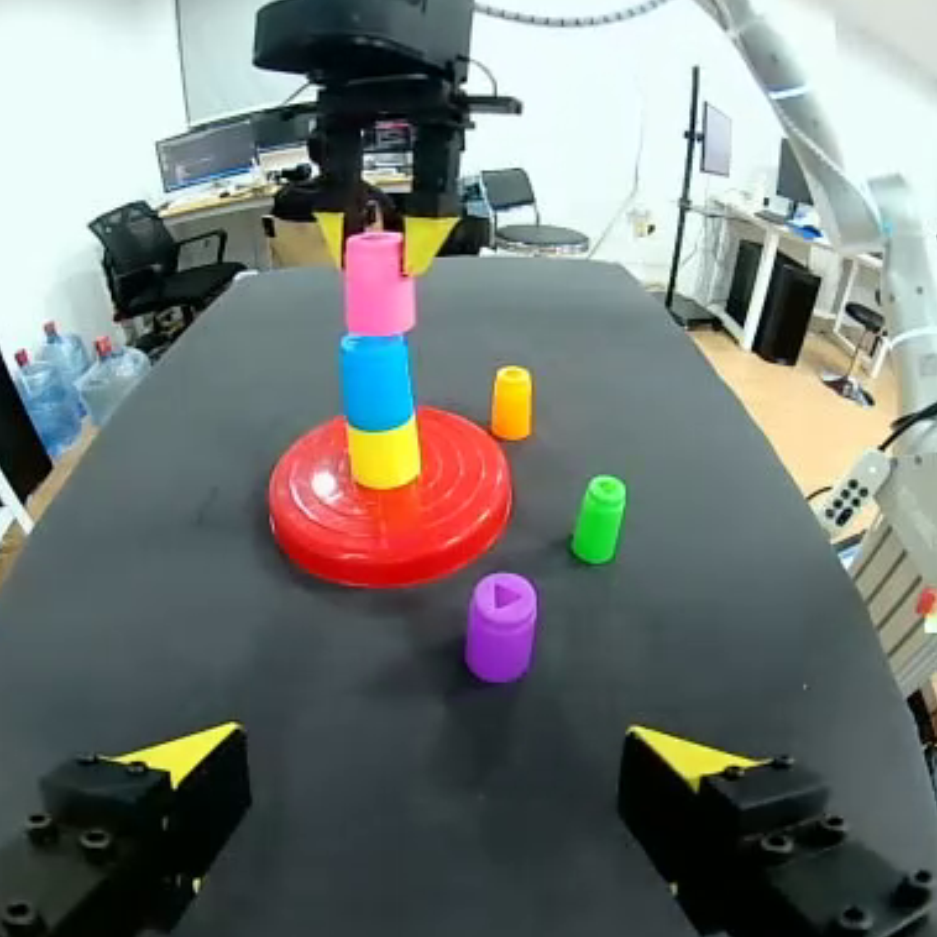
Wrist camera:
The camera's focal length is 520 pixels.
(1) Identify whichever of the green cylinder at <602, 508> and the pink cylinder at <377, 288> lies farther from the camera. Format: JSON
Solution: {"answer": "green cylinder"}
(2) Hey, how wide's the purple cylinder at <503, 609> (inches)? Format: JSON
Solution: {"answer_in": 1.3}
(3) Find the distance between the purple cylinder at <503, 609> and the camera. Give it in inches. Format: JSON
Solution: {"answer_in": 9.4}
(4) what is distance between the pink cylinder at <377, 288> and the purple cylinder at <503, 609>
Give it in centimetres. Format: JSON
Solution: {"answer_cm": 17.9}
